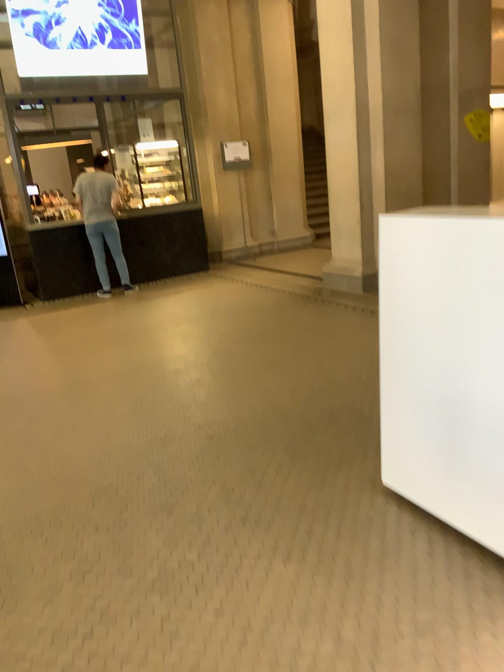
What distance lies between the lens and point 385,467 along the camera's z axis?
2326mm

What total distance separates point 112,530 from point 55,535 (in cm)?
25

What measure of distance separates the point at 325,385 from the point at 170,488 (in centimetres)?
138

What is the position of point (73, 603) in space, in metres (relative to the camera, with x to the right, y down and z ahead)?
(-0.62, 0.94, 1.94)

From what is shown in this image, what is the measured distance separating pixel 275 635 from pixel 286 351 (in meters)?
2.70

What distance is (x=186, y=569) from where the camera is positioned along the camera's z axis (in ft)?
6.73

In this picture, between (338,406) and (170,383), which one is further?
(170,383)

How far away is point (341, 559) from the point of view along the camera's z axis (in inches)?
79.5

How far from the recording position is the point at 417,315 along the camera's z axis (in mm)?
1890

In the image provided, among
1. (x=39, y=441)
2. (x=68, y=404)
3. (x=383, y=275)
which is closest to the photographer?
(x=383, y=275)

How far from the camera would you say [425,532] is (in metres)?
2.10

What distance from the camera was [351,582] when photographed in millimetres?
1903

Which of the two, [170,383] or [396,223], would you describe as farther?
[170,383]

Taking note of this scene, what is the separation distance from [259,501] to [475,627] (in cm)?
99

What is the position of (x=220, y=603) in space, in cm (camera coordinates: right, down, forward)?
(-11, 90, 187)

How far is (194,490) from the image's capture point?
8.37ft

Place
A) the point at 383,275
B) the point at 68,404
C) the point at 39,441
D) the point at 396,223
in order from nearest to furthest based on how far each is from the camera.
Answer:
the point at 396,223, the point at 383,275, the point at 39,441, the point at 68,404

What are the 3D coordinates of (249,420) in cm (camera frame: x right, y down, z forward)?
(-2, 50, 322)

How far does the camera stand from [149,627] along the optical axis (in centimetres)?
180

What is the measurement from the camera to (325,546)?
2096mm

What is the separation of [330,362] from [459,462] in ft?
6.91

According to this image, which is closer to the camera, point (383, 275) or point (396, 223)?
point (396, 223)

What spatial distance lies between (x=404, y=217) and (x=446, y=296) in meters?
0.30
